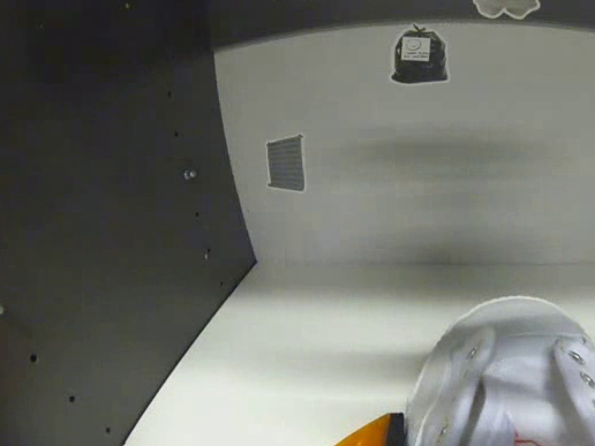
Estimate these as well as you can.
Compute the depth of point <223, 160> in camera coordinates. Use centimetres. about 29.0 cm
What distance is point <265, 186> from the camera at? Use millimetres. about 301 mm
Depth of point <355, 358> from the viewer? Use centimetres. about 20.5 cm
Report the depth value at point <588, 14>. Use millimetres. about 146 mm
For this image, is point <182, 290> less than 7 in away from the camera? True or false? false
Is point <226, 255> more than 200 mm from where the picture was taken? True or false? true
